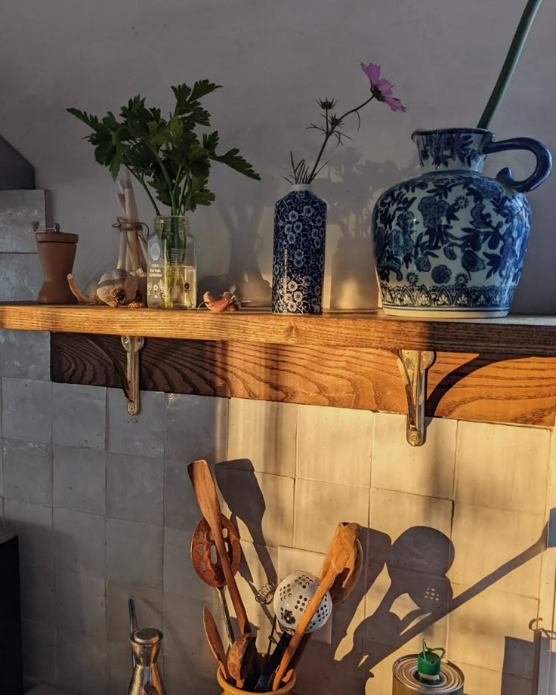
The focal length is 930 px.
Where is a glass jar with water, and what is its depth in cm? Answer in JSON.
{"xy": [171, 264], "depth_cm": 119.7}
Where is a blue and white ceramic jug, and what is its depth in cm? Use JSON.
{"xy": [455, 228], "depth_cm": 100.5}
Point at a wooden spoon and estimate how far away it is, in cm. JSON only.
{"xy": [213, 520], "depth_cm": 125.9}
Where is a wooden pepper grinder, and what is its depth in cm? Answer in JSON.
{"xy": [55, 263], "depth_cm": 130.0}
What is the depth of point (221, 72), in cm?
129.7
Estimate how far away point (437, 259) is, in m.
1.016
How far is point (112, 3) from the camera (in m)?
1.316
